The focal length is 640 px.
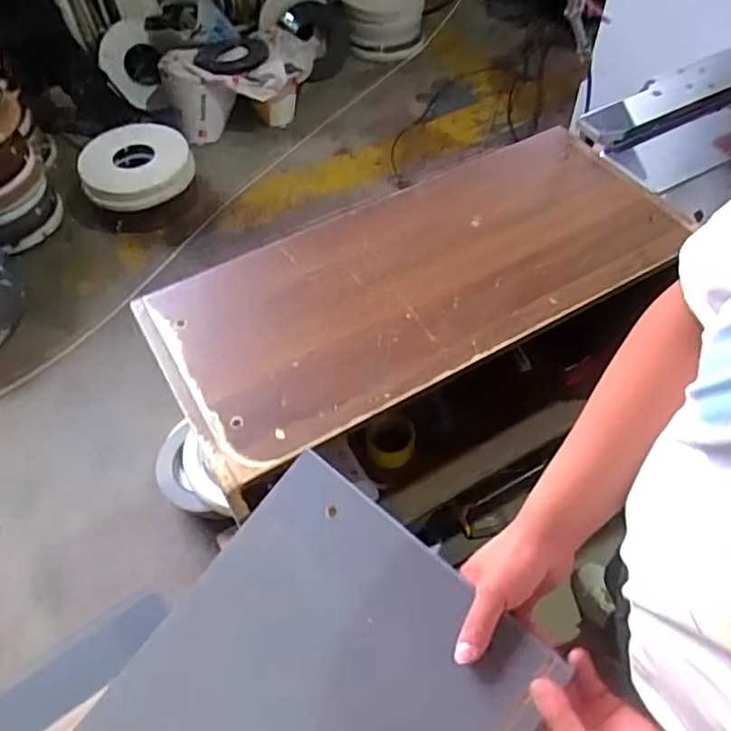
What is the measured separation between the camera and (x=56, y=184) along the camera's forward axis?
2.34 metres

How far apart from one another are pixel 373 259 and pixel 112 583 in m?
1.15

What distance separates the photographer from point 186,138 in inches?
95.45

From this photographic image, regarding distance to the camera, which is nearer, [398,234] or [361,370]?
[361,370]

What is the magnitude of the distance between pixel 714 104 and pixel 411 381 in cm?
83.4

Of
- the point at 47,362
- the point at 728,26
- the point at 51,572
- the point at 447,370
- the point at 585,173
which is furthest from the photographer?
the point at 47,362

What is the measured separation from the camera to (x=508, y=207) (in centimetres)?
101.0

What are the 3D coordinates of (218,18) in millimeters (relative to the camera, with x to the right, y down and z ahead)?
(-596, -1406, 2578)

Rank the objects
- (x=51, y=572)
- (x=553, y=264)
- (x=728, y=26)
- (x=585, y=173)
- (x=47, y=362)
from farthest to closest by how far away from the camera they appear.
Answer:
(x=47, y=362) > (x=51, y=572) > (x=728, y=26) > (x=585, y=173) > (x=553, y=264)

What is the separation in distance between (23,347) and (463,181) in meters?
1.53

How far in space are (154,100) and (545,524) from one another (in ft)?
8.43

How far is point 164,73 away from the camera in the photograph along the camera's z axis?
2393mm

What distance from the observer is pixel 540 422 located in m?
1.25

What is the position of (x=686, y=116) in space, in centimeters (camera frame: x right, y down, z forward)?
(57.1, -44.4, 113.2)

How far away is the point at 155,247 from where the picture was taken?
2435mm

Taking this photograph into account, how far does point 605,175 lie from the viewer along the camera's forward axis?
3.450 feet

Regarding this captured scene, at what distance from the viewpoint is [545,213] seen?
3.304 ft

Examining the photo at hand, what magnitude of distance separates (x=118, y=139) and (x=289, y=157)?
72.5 cm

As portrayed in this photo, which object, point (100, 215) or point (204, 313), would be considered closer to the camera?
point (204, 313)

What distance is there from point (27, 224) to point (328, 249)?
68.19 inches

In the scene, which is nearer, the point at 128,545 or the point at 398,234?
the point at 398,234

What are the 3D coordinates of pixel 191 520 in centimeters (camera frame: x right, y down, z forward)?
(-46.3, 41.2, 168.9)

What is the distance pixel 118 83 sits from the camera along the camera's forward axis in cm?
255.6
